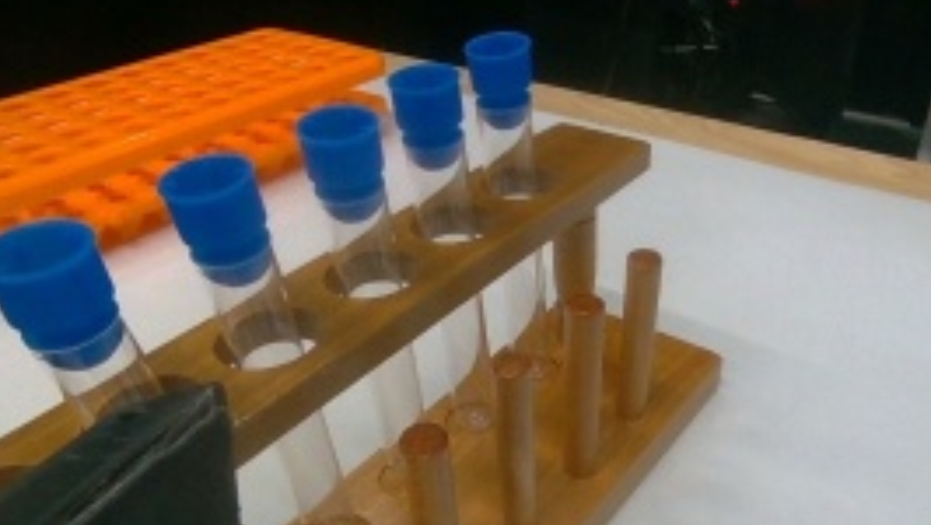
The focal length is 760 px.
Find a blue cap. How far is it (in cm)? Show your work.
Pixel: (40, 267)
Endpoints: (23, 224), (71, 349)
Span in the image = sqrt((71 - 23)^2 + (349 - 224)^2) = 134 px
Physical span ≈ 2.1 cm
Distance = focal length * physical span / span in the image = 760 * 2.1 / 134 = 11.9 cm
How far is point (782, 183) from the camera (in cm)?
40.5
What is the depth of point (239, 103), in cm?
40.2
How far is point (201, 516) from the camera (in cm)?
7.7
